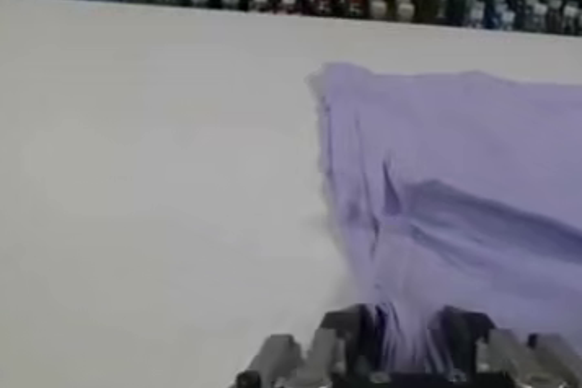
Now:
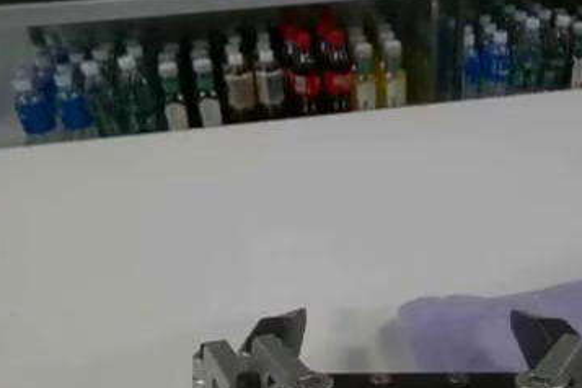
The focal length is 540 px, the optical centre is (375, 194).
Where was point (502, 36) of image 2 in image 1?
[510, 16]
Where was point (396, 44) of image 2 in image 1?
[410, 7]
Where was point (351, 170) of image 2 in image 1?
[302, 50]
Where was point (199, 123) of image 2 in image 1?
hidden
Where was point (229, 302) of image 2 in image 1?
[184, 103]
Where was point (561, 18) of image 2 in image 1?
[569, 9]
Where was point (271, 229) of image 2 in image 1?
[229, 72]
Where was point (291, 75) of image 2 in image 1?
hidden
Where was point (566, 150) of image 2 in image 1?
[475, 65]
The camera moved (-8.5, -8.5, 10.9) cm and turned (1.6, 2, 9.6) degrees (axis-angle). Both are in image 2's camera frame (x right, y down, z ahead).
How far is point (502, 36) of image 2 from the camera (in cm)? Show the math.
In image 1: (510, 16)
Lens distortion: small
With the camera's turn undone = (510, 16) rotated by (-1.6, -2, -9.6) degrees = (459, 16)
Shift in x = 459 − 502 = -43 px
Pixels from centre = 459 − 375 = 84 px
Depth = (focal length × move right − pixels from centre × move ahead) / shift = (540 × (-8.5) − 84 × 10.9) / (-43) = (-4590 − 915.6) / (-43) = -5505.6 / (-43) = 128.0 cm
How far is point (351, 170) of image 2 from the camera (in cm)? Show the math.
In image 1: (302, 50)
Lens distortion: small
With the camera's turn undone = (302, 50) rotated by (-1.6, -2, -9.6) degrees = (262, 81)
Shift in x = 262 − 351 = -89 px
Pixels from centre = 262 − 375 = -113 px
Depth = (focal length × move right − pixels from centre × move ahead) / shift = (540 × (-8.5) − (-113) × 10.9) / (-89) = (-4590 − (-1231.7)) / (-89) = -3358.3 / (-89) = 37.7 cm
